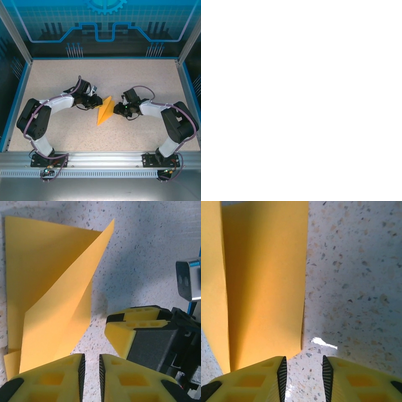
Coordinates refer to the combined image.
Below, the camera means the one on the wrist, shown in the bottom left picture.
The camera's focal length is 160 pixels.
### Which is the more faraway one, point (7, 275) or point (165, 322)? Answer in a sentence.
Measured from the camera, the farther of point (7, 275) and point (165, 322) is point (165, 322).

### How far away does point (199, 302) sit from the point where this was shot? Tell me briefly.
The camera depth at point (199, 302) is 7.5 inches.

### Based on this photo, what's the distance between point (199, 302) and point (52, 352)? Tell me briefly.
From point (199, 302) to point (52, 352) it is 6.7 inches.

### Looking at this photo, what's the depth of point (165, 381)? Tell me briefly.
Point (165, 381) lies at roughly 2.5 inches from the camera.

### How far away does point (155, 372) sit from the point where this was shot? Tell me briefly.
Point (155, 372) appears at a camera distance of 2.7 inches.

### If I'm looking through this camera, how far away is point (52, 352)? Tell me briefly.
From the lens, point (52, 352) is about 6.2 inches away.

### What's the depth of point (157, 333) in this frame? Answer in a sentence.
Relative to the camera, point (157, 333) sits at a depth of 6.0 inches.

